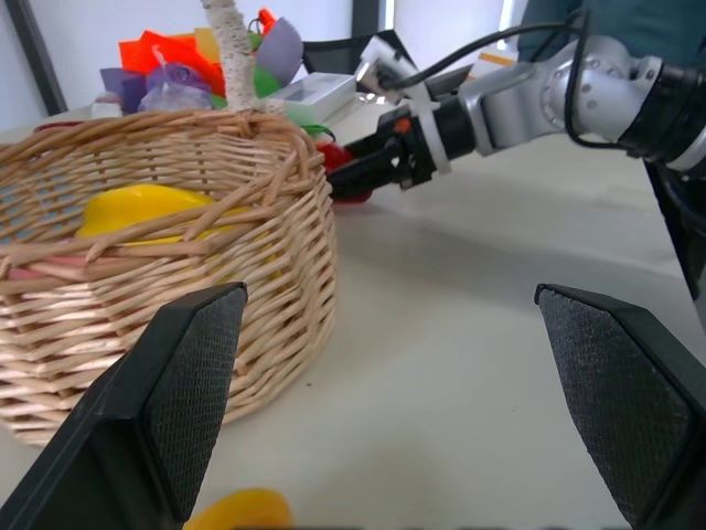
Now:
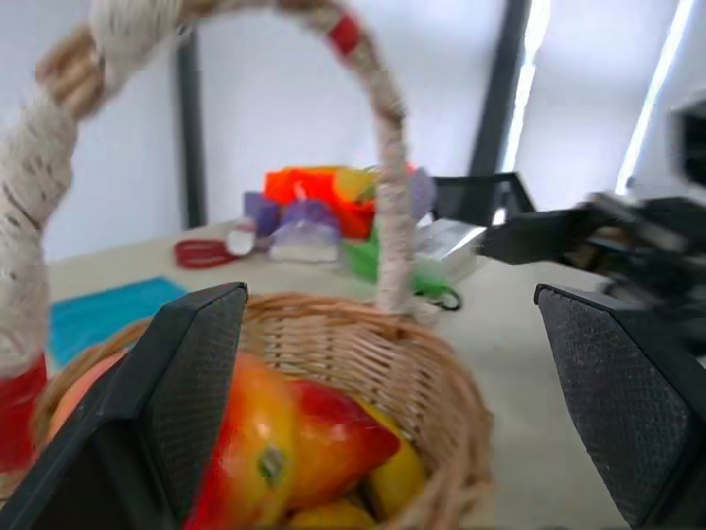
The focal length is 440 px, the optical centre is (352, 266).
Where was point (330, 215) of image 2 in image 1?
[198, 79]
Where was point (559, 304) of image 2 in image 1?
on the gripper
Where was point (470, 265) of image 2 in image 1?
[345, 110]
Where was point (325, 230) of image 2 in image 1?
[194, 91]
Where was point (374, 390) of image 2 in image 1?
hidden
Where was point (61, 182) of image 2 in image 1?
out of view
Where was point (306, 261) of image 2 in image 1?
hidden
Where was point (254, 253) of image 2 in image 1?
hidden
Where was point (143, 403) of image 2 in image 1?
on the gripper
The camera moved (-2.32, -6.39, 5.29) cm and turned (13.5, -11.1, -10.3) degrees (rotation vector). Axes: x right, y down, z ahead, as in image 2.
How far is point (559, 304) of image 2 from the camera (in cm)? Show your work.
Same point in image 1: it moves with the camera, so can't triangulate
Estimated depth ≈ 9.3 cm
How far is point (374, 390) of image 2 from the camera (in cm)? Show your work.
Same point in image 1: hidden, so can't triangulate
Estimated depth ≈ 26.9 cm
